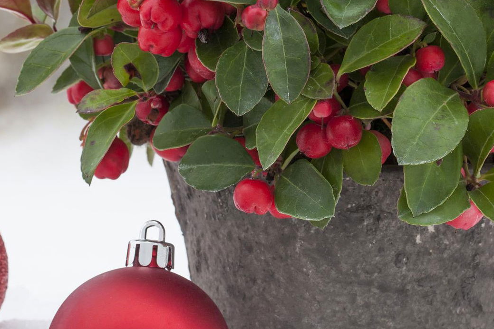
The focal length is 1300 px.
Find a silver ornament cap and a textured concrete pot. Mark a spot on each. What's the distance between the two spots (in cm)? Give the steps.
Silver ornament cap: pixel (151, 249), depth ≈ 44.0 cm
Textured concrete pot: pixel (356, 278), depth ≈ 43.1 cm
Gap across the image ≈ 7.0 cm
Depth gap = 44.0 - 43.1 = 0.9 cm
Total distance = sqrt(gap across the image^2 + depth gap^2) = sqrt(7.0^2 + 0.9^2) = 7.1 cm
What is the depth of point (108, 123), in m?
0.421
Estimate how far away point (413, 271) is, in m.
0.433
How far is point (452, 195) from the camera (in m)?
0.397
